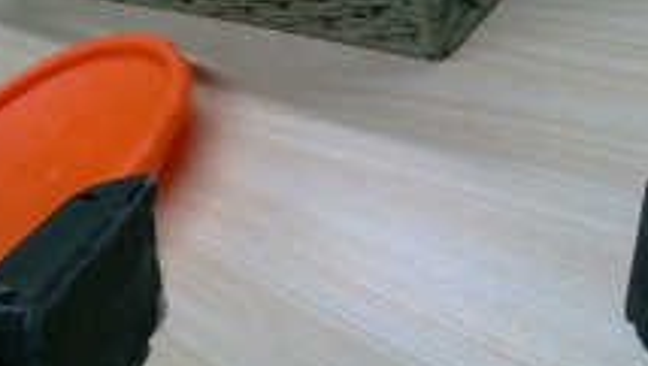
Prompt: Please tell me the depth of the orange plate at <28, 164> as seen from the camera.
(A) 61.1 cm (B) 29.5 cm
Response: (B) 29.5 cm

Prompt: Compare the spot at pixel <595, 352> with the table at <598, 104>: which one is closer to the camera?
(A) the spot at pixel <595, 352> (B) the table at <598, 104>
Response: (A) the spot at pixel <595, 352>

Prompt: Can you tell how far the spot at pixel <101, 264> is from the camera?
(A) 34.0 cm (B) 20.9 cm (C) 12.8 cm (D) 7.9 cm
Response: (D) 7.9 cm

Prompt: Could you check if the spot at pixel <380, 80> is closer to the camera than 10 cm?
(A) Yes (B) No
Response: (B) No

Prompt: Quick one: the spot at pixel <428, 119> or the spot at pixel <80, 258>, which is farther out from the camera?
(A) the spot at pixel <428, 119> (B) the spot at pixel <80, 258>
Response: (A) the spot at pixel <428, 119>

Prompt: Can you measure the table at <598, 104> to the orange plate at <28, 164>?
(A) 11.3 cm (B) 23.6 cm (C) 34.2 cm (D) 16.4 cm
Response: (B) 23.6 cm

